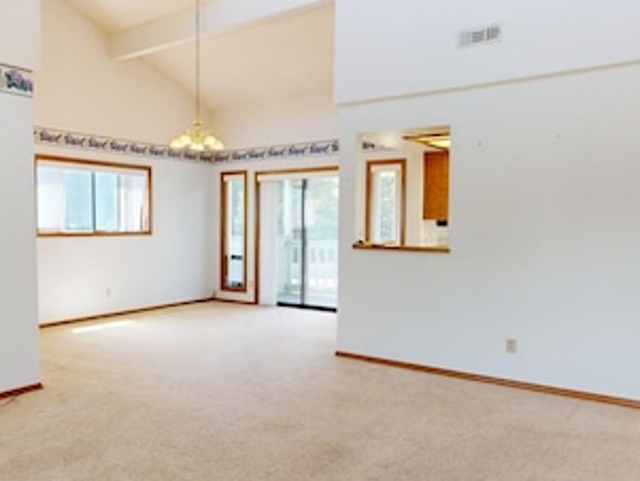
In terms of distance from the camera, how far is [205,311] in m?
7.55

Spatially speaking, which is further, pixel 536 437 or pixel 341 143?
pixel 341 143

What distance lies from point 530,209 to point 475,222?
15.1 inches

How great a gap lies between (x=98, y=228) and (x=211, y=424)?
14.4ft

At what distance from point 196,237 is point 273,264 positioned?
1.21 m

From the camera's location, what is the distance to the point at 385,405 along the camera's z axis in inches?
153

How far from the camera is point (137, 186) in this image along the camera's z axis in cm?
750

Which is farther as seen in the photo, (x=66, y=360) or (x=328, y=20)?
(x=328, y=20)

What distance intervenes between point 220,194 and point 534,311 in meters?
5.29

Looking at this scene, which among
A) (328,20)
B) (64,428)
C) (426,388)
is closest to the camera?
(64,428)

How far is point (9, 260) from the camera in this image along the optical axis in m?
3.67

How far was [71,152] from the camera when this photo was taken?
21.0 ft

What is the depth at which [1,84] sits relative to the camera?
3.60m

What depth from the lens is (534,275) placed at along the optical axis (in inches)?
174

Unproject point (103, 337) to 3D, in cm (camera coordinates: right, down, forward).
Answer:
(-228, 101, 572)

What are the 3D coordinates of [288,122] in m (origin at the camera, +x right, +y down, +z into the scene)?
(-0.48, -1.60, 7.94)

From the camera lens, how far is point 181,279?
26.6 feet

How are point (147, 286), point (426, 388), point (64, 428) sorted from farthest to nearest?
point (147, 286) > point (426, 388) > point (64, 428)

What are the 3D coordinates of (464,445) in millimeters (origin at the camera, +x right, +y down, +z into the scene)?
(752, 1111, 3253)

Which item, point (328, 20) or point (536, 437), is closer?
point (536, 437)

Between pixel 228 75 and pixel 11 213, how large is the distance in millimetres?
4440

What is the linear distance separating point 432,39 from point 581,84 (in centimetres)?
110

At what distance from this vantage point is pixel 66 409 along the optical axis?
347 cm
